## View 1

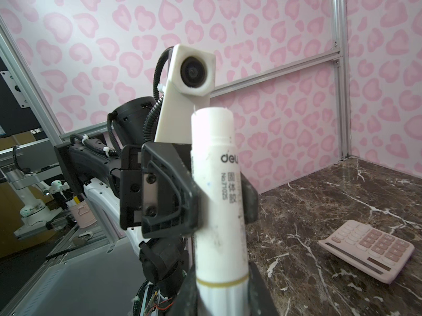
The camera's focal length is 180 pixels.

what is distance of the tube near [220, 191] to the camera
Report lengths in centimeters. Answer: Around 7.8 centimetres
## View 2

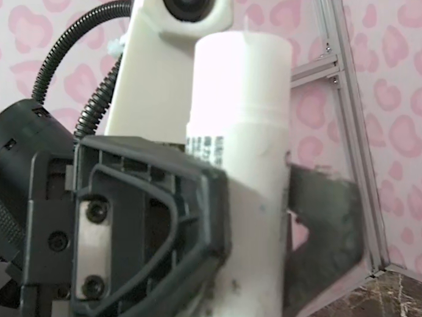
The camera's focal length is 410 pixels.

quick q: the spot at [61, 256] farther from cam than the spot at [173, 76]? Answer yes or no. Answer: No
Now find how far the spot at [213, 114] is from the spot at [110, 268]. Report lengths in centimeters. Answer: Around 5.9 centimetres
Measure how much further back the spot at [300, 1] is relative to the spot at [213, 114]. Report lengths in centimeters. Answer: Around 69.2 centimetres
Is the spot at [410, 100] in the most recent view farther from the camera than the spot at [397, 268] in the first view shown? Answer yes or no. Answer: Yes
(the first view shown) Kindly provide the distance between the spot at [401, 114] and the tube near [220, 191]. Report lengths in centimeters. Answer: Around 75.6 centimetres
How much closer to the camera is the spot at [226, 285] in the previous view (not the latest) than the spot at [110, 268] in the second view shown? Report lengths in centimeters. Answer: 5.3 centimetres
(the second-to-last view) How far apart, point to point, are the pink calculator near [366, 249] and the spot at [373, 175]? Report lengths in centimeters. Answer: Around 33.9 centimetres
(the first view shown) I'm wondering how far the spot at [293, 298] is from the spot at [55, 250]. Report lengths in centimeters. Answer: Around 92.0 centimetres
